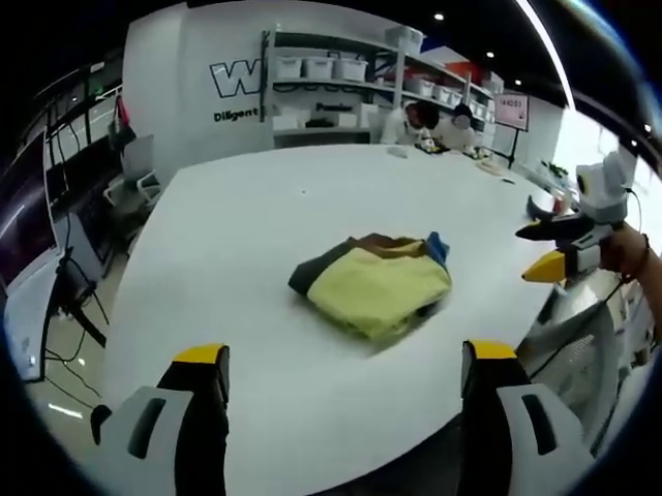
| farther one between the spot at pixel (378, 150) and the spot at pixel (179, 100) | spot at pixel (179, 100) |
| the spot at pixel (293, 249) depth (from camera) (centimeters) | 40 |
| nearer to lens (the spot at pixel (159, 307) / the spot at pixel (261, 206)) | spot at pixel (159, 307) |
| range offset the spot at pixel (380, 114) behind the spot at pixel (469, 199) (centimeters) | 151 |
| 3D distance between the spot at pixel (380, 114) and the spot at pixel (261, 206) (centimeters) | 230 |
